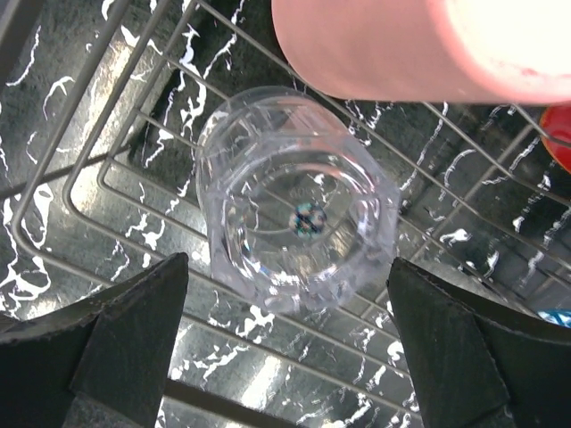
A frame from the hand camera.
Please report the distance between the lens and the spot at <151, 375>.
4.3 inches.
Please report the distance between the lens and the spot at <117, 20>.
7.0 inches.
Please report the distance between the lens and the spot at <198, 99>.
7.8 inches.
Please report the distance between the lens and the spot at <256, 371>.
11.3 inches.
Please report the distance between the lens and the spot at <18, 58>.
7.0 inches.
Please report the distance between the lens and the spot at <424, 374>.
4.3 inches.
